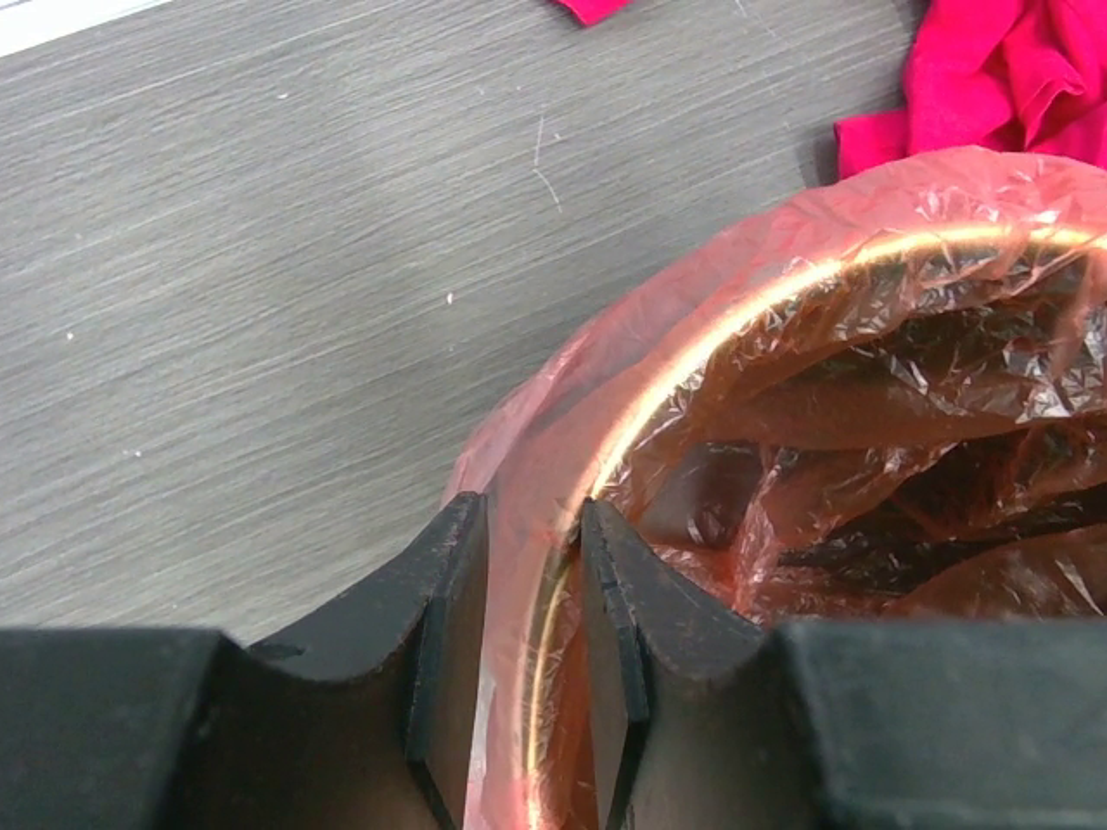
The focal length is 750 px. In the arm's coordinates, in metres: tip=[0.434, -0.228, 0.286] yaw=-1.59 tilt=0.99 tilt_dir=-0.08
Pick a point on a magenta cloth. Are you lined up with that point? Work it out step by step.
Magenta cloth: at (1040, 76)
Where the gripper would land if it went straight down: (529, 509)
Gap right in the image ≈ 0.297 m
Gap up in the image ≈ 0.235 m
Image right, in the arm's axes = (cos(yaw), sin(yaw)) = (cos(-1.59), sin(-1.59)) = (-0.019, -1.000)
Image up, in the arm's axes = (-sin(yaw), cos(yaw)) = (1.000, -0.019)
Move = gap right · image right + gap up · image up = 0.297 · (-0.019, -1.000) + 0.235 · (1.000, -0.019) = (0.229, -0.301) m
Goal = tip + move = (0.434, -0.228) + (0.229, -0.301) = (0.663, -0.529) m
Length of the move = √(0.229² + (-0.301)²) = 0.378 m
Lined up (within 0.02 m)? 0.378 ≥ 0.02, so no
